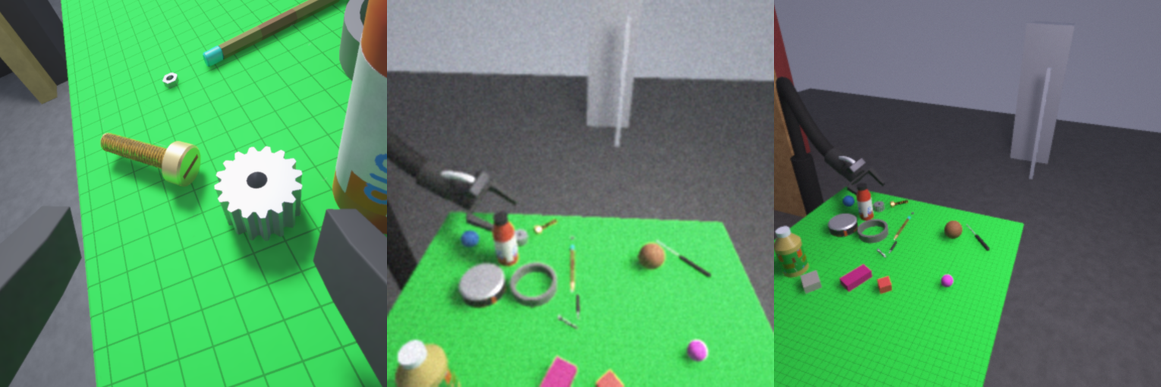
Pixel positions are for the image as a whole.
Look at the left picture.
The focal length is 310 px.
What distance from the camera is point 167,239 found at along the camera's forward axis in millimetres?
157

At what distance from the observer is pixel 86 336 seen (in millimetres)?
1072

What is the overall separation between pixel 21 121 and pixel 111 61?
197.7 cm

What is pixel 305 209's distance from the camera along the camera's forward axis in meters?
0.15

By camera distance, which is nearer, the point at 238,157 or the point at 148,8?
the point at 238,157

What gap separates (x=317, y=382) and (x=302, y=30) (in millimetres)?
211

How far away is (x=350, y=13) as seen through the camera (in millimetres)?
174

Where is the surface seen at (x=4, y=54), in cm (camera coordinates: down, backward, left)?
(-76.1, -167.8, 103.6)

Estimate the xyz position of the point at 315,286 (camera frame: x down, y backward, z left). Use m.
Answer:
(0.038, -0.127, -0.050)

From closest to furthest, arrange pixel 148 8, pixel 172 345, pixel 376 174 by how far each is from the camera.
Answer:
pixel 376 174, pixel 172 345, pixel 148 8

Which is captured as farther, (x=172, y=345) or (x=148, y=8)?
(x=148, y=8)

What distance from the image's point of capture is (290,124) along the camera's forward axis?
175 millimetres

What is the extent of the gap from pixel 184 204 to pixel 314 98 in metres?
0.10

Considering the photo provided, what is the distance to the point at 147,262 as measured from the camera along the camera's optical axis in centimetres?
15.3

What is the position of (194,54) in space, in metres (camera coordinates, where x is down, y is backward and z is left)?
(-0.106, -0.236, 0.000)

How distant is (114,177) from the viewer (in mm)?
189

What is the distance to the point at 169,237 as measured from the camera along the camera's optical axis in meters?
0.16

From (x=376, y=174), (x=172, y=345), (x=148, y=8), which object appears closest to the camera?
(x=376, y=174)

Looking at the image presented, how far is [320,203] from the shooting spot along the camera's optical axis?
0.14m

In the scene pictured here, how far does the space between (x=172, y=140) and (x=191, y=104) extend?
0.03 metres

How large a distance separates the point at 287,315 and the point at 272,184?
53mm

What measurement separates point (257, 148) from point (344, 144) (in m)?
0.06
